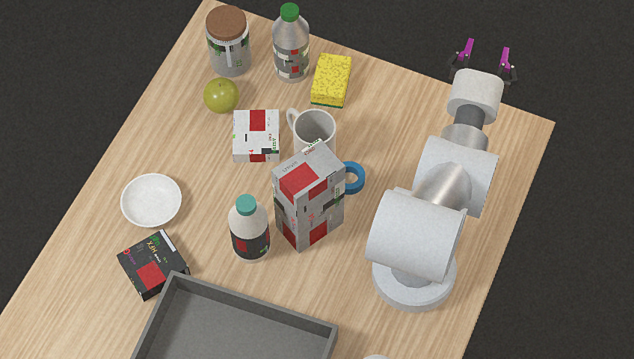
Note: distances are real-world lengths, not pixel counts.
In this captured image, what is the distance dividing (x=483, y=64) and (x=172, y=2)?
0.90m

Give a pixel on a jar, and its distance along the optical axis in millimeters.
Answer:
(228, 41), 1665 millimeters

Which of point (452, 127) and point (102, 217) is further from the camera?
point (102, 217)

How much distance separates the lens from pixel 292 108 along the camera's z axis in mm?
1619

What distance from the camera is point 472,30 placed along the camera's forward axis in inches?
111.94

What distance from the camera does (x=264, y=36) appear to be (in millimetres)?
1797

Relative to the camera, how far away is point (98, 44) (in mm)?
2826

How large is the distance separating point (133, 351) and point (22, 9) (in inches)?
67.24

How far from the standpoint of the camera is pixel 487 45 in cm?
281.6

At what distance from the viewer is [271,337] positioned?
151.7cm

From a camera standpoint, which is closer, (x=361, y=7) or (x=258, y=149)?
(x=258, y=149)

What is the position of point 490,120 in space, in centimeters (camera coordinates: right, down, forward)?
(26.8, -9.1, 157.2)

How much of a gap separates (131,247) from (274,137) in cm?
29.3

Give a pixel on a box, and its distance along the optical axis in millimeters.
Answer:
(309, 194), 1447 millimeters

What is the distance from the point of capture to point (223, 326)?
1526 millimetres

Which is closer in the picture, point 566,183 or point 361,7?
point 566,183

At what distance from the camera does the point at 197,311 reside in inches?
60.57

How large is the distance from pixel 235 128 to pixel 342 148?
7.08 inches

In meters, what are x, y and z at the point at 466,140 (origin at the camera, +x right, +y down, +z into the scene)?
(0.220, -0.057, 1.494)
